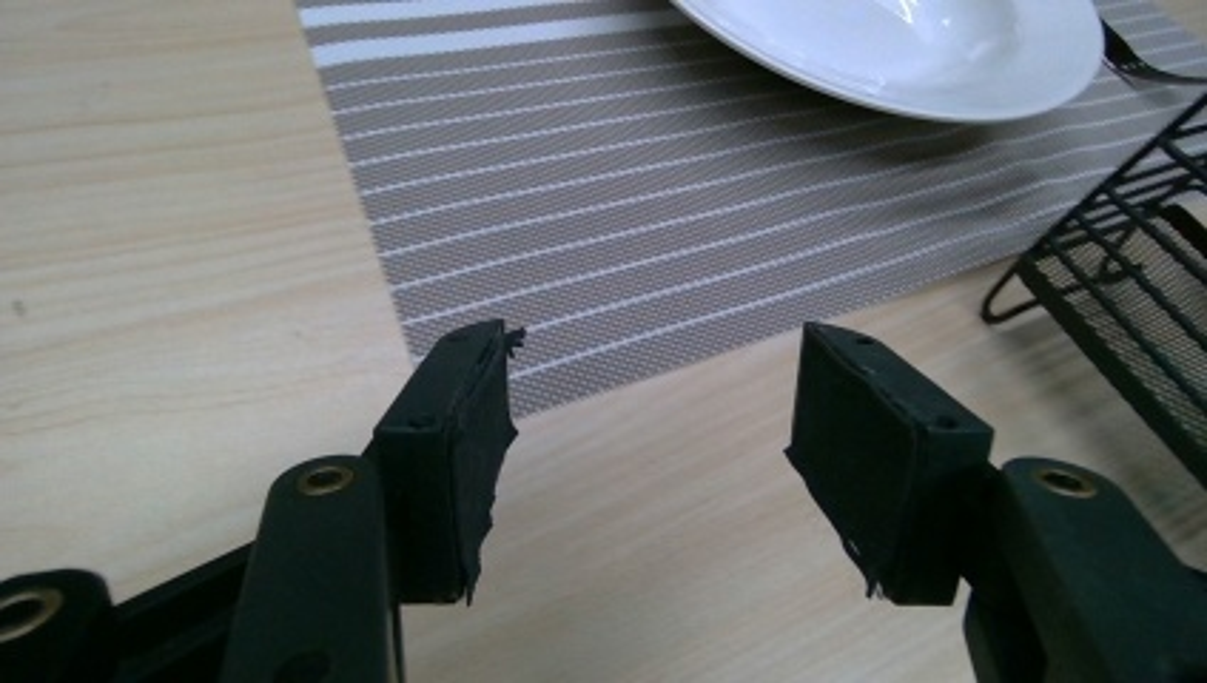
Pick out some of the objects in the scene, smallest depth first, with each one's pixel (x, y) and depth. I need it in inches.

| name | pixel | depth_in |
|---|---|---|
| gray striped placemat | [610, 180] | 8.5 |
| white plate | [966, 61] | 10.5 |
| black fork | [1120, 55] | 12.3 |

